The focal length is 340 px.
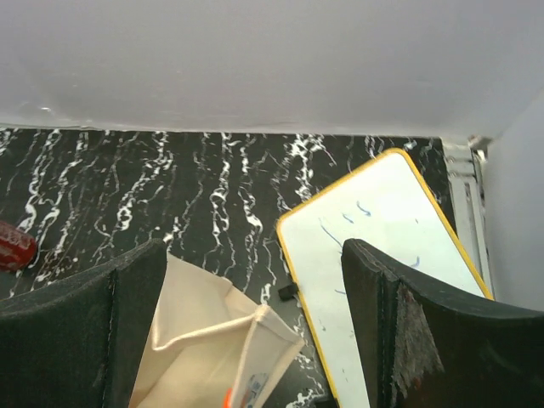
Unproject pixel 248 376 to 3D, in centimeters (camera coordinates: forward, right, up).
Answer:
(24.3, -1.8, -12.3)

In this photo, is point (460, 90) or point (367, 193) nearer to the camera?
point (367, 193)

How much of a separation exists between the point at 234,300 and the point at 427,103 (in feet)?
1.406

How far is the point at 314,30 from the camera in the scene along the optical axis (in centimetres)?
44.1

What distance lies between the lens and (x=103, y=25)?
46.2cm

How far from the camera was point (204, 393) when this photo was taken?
0.432m

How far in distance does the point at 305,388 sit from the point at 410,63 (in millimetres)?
468

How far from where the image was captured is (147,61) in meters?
0.507

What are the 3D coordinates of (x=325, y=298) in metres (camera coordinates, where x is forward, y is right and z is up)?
(0.435, 0.069, -0.119)

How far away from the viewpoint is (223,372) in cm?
44.3

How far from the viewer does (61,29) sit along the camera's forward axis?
47.4 cm

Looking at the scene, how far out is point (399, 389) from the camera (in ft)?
0.298

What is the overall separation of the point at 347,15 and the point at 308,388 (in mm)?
480

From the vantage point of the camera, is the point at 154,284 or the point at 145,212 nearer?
the point at 154,284

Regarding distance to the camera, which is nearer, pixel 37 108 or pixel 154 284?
pixel 154 284

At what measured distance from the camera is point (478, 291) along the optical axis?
1.105 feet
